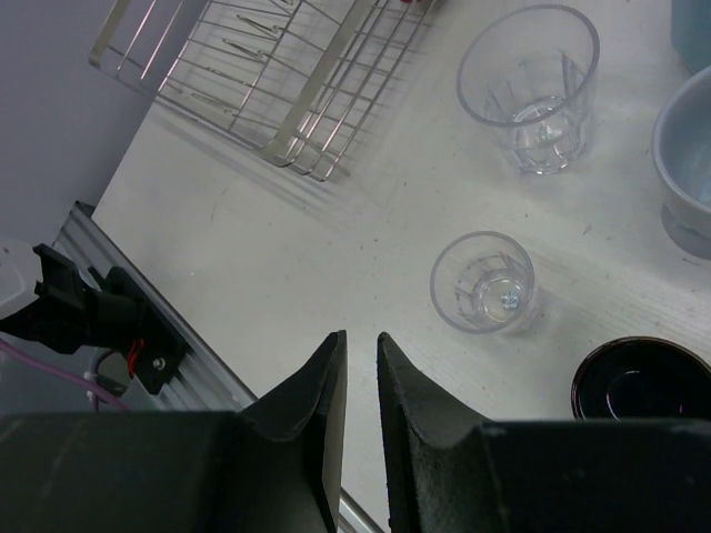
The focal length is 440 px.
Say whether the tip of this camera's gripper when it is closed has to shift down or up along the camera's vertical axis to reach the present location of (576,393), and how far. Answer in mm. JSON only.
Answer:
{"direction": "down", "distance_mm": 43}

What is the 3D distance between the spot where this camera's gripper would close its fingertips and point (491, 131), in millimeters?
184

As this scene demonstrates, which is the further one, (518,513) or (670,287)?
(670,287)

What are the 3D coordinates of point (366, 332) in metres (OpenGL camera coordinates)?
(0.001, -0.051, -0.376)

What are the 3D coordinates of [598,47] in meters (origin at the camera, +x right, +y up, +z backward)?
(0.134, 0.129, -0.247)

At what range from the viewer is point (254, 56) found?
547mm

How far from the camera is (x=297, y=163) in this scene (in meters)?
0.47

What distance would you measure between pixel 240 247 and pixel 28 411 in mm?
446

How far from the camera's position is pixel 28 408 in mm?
630

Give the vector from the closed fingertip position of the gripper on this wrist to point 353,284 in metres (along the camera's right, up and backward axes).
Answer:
(-0.008, 0.008, -0.245)

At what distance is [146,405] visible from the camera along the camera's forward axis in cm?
48.8

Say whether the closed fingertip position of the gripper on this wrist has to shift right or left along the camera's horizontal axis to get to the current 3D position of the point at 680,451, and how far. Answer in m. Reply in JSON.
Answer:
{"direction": "right", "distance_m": 0.025}

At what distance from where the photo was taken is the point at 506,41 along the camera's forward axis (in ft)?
0.96

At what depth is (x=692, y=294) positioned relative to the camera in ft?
0.88

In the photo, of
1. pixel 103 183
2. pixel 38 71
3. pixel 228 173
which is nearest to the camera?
pixel 228 173

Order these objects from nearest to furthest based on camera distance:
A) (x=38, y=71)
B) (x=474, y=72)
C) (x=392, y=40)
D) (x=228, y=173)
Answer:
1. (x=474, y=72)
2. (x=392, y=40)
3. (x=228, y=173)
4. (x=38, y=71)

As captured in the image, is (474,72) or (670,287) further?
(474,72)

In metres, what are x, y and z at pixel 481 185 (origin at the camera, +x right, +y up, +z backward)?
(0.095, 0.071, -0.354)

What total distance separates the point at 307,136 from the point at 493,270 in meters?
0.25

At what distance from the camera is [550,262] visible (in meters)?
0.31

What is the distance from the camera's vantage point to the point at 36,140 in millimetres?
617

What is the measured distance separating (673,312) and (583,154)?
0.414 ft

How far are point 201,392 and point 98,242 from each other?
0.33m

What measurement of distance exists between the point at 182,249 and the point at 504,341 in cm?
40.0

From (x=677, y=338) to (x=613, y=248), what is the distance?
6.8 cm

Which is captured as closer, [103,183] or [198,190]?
[198,190]

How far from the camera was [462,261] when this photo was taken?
0.34 meters
